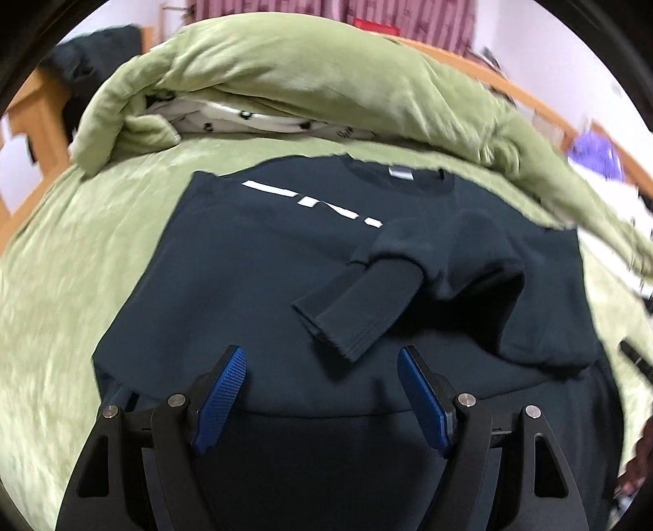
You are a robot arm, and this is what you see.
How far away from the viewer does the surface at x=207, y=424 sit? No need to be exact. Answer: Approximately 0.07 m
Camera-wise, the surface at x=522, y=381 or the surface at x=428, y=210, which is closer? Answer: The surface at x=522, y=381
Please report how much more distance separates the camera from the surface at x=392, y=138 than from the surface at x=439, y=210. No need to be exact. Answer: Approximately 0.11 m
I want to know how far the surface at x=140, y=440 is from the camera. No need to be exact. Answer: Approximately 0.06 m
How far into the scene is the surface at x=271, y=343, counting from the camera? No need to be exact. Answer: Approximately 0.16 m
